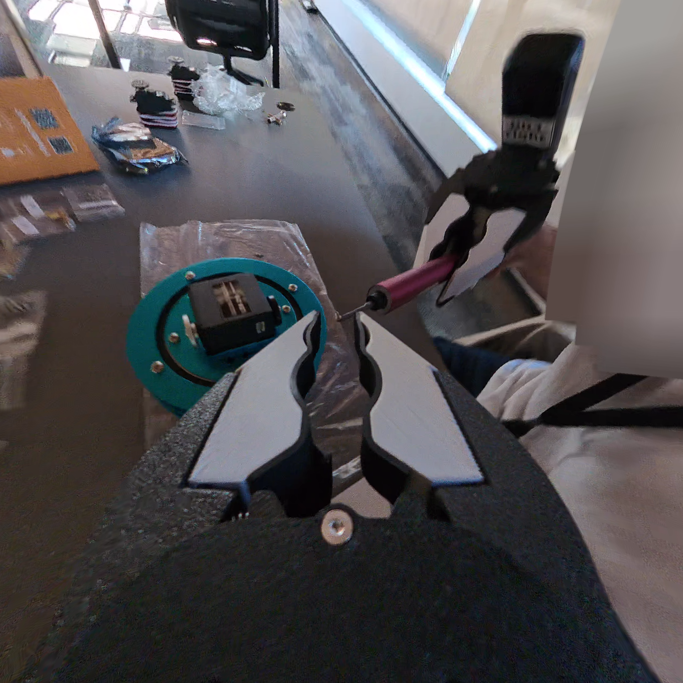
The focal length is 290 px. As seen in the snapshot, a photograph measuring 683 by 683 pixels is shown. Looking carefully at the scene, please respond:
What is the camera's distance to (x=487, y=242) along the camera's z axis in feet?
0.77

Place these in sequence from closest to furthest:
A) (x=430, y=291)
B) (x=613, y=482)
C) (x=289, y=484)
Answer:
(x=289, y=484) → (x=613, y=482) → (x=430, y=291)

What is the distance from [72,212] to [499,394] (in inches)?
21.83

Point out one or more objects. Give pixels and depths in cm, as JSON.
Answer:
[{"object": "black servo", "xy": [233, 310], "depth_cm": 16.2}, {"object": "foil bag", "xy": [136, 148], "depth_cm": 35.4}, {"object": "teal double disc", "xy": [148, 332], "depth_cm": 17.2}, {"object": "screwdriver", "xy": [417, 277], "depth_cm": 20.1}, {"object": "orange box", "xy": [33, 129], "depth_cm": 28.6}]

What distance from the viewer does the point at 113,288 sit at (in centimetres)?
26.6

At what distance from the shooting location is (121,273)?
0.28 m

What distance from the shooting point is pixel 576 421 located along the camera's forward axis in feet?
0.87

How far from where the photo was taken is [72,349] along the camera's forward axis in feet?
0.76

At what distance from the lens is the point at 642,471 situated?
0.21m

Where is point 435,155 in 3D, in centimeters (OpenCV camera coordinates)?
(67.9, -135.0, 207.7)

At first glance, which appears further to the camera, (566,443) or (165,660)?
(566,443)

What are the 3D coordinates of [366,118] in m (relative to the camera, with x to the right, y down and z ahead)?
(0.208, -1.846, 2.373)

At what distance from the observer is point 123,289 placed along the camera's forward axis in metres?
0.27

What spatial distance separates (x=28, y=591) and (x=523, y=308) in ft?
5.79

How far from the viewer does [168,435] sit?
7.3cm

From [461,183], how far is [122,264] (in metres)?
0.33

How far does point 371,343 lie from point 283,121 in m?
0.56

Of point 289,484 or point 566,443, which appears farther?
point 566,443
